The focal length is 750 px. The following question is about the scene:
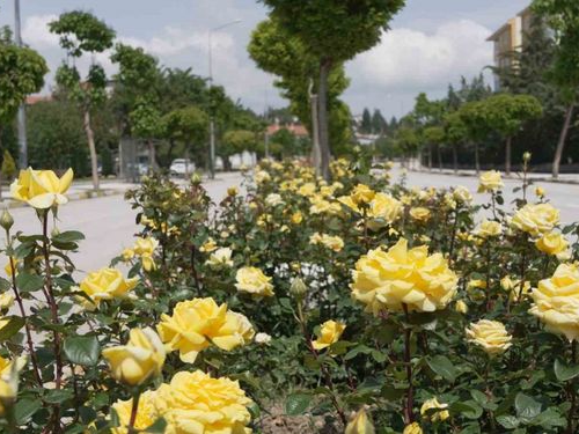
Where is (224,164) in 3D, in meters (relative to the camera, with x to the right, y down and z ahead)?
(-6.54, -5.22, 75.32)

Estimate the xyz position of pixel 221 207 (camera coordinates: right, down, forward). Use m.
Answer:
(-0.50, -0.07, 5.57)

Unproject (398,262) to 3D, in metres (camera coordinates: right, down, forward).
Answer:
(0.20, 0.08, 1.34)

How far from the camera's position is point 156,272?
2.68m

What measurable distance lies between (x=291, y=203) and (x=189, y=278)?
1.91m

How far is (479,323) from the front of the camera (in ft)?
6.37

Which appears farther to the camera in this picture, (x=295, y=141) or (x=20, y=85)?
(x=295, y=141)

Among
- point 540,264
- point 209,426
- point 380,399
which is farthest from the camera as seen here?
point 540,264

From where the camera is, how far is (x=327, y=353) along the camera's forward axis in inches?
71.2

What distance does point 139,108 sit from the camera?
35.9 meters

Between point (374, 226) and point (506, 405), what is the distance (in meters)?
1.11

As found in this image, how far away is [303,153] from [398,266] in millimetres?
66399

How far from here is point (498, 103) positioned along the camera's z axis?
125ft

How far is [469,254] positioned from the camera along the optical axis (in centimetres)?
440

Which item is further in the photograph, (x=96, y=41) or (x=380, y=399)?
(x=96, y=41)

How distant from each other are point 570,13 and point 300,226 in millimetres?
24899

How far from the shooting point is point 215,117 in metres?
46.4

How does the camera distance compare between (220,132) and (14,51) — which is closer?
(14,51)

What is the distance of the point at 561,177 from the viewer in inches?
1278

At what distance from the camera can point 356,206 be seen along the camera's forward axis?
296 centimetres

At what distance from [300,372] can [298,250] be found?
1.37 meters

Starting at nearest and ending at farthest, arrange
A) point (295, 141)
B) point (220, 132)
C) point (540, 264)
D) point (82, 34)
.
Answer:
point (540, 264), point (82, 34), point (220, 132), point (295, 141)

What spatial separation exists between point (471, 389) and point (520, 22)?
8264 centimetres
